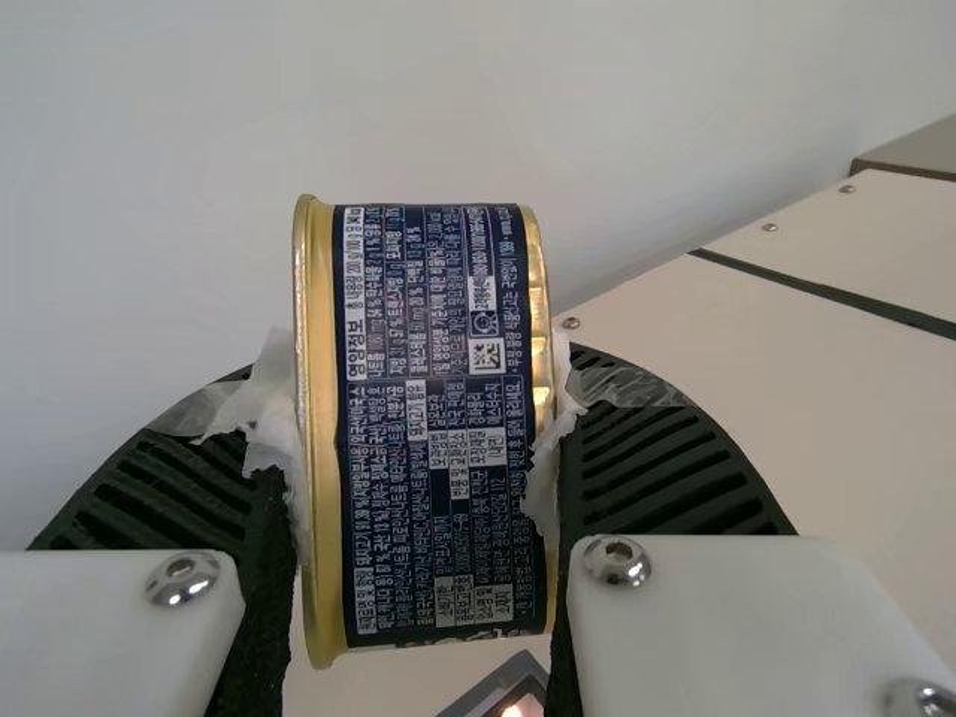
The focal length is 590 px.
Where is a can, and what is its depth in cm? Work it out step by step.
Position in the image: (436, 426)
Endpoints: (420, 205), (431, 642)
Size in the image = √((431 - 420)² + (642 - 205)²) = 437 px
True size ≈ 7.7 cm
Distance = focal length · true size / size in the image = 590 · 7.7 / 437 = 10.4 cm
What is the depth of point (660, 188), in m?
0.520
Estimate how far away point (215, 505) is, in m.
0.084
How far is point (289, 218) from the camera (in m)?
0.372
